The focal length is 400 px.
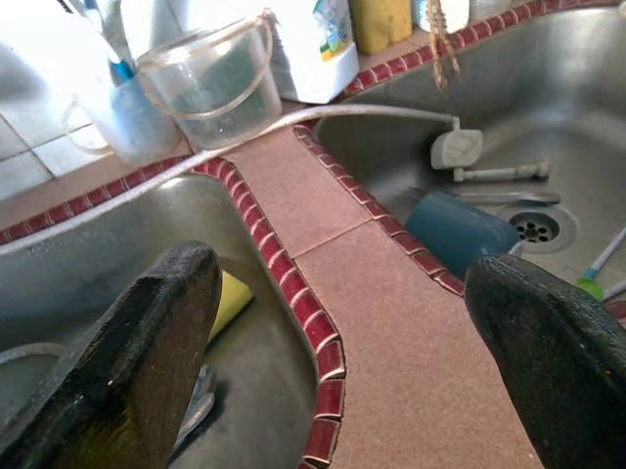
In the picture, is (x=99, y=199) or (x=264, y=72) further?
(x=99, y=199)

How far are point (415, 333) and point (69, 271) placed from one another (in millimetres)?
363

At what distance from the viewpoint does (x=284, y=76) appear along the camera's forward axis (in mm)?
402

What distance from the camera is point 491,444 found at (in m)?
0.16

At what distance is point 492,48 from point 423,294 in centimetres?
39.5

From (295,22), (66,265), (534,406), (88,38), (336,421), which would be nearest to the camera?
(534,406)

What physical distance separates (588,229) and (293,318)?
0.36m

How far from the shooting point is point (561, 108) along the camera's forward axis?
531mm

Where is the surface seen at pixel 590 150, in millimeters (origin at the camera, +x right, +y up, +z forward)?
(354, 107, 503)

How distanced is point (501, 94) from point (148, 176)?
1.483 ft

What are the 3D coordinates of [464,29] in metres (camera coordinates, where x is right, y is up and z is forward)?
(0.175, 0.242, 0.462)

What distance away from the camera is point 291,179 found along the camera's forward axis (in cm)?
32.9

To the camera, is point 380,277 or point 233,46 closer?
point 380,277

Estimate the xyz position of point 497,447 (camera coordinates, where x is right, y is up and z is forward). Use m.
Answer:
(0.076, -0.089, 0.163)

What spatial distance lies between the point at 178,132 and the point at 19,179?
0.630 feet

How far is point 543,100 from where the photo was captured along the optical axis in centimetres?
53.3

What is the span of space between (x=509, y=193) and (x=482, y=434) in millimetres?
375

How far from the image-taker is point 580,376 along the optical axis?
62mm

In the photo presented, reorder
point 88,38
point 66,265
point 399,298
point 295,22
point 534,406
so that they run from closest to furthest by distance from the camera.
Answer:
point 534,406, point 399,298, point 88,38, point 295,22, point 66,265

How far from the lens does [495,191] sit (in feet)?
1.60

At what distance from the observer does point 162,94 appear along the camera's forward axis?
338 millimetres

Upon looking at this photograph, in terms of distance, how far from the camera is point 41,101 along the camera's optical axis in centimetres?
38.9

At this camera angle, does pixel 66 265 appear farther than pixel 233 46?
Yes
